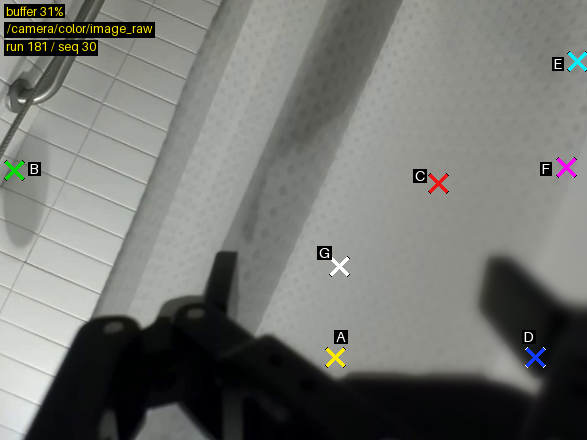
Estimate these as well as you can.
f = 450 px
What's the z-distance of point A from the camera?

Somewhere near 0.246 m.

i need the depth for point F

Around 0.207 m.

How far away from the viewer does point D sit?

I'd say 0.131 m.

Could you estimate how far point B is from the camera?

1.109 m from the camera.

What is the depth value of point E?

0.214 m from the camera.

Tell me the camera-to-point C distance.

Point C sits about 0.237 m away.

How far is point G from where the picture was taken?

Close to 0.262 m.

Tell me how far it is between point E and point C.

That's roughly 0.083 m.

